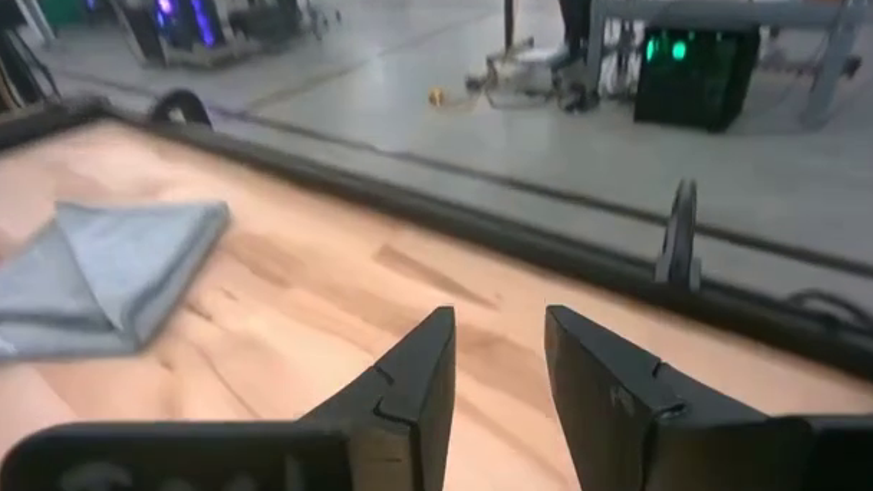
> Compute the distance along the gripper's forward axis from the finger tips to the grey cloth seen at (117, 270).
Approximately 18.8 centimeters.
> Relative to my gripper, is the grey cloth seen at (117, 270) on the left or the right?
Left.
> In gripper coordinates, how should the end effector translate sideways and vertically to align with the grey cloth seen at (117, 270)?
Left 23.9 centimeters / down 7.2 centimeters.
